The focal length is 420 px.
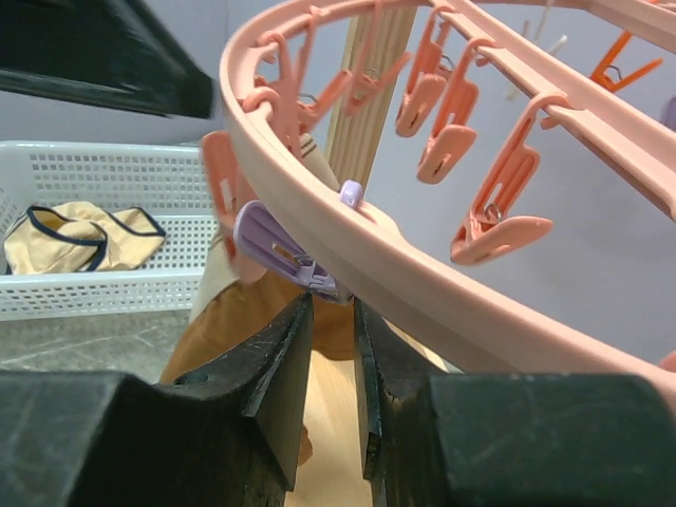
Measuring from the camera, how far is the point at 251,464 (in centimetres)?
7.3

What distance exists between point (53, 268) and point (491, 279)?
1.709ft

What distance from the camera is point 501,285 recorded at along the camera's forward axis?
0.515m

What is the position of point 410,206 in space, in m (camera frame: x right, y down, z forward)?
(0.091, -0.064, 0.590)

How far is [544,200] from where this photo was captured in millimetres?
447

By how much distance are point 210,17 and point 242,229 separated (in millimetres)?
778

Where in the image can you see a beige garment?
(79, 238)

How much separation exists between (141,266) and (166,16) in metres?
0.441

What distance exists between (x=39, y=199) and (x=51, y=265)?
17.5cm

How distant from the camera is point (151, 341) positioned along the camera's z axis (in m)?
0.486

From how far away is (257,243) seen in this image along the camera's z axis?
12.4cm

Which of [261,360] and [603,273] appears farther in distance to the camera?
[603,273]

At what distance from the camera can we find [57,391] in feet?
0.109

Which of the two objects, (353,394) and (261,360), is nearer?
(261,360)

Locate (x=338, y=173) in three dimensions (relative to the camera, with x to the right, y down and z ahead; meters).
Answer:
(-0.007, -0.074, 0.396)

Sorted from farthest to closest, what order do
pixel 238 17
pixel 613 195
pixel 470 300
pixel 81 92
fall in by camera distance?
pixel 238 17 → pixel 613 195 → pixel 81 92 → pixel 470 300

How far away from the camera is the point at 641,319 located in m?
0.406

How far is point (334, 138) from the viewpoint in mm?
371
